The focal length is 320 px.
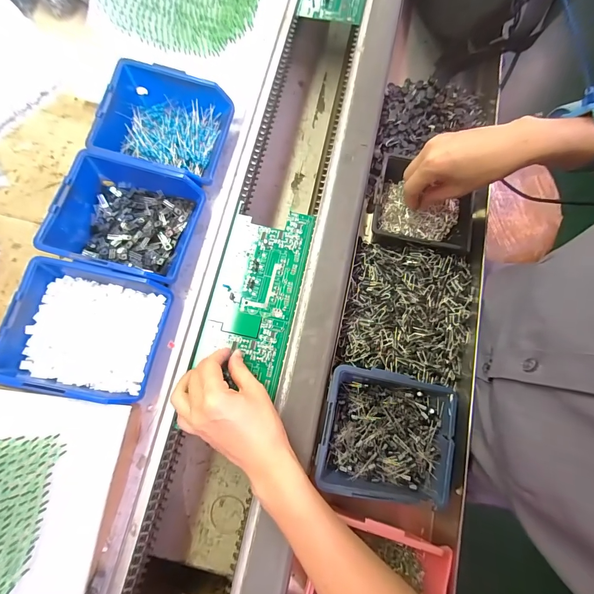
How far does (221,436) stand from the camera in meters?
0.266

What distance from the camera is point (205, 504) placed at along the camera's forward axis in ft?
1.318

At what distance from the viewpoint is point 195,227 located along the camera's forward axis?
0.364 meters

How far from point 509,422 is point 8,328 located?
0.429 metres

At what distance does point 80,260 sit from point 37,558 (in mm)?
249

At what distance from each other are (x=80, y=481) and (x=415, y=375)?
343 mm

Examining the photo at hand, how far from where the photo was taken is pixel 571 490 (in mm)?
195

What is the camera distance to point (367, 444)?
13.34 inches

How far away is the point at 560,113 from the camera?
32.5 cm

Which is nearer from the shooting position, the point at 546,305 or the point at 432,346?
the point at 546,305

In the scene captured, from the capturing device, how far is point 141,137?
37.0 centimetres

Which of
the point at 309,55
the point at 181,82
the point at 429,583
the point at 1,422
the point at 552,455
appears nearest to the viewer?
the point at 552,455

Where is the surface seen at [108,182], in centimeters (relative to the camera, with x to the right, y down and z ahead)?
(-21.7, -13.3, 36.5)

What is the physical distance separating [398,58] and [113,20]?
44.0 centimetres

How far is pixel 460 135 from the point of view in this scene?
0.312m

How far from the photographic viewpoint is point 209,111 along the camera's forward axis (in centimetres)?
38.1

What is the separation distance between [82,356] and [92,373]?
0.020 metres

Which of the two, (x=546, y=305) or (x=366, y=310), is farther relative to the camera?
(x=366, y=310)

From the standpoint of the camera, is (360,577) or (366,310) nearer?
(360,577)

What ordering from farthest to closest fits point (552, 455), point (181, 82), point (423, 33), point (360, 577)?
point (423, 33)
point (181, 82)
point (360, 577)
point (552, 455)

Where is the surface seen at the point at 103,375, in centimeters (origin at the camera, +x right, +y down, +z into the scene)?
(-18.6, 7.6, 30.3)

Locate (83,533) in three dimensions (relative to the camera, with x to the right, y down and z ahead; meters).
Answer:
(-0.179, 0.198, 0.265)

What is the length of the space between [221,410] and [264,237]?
20.5 cm
